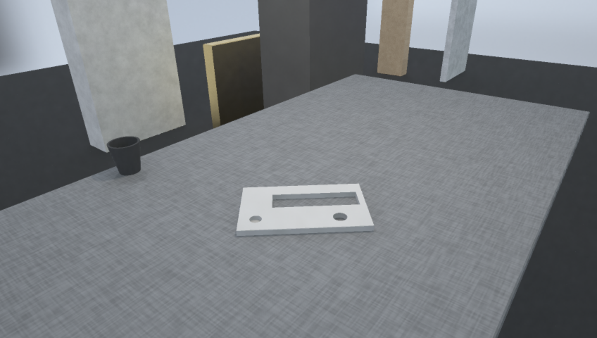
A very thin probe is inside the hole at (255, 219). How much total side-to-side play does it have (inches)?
0.7 in.
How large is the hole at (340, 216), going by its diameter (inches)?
0.8 in.
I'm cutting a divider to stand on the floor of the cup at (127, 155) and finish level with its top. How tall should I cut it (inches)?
1.8 in.
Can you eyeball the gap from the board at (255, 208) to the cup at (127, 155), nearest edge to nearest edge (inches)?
8.1 in.
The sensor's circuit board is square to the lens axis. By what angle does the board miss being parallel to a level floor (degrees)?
63°.
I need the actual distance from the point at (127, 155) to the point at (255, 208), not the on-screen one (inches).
10.2 in.
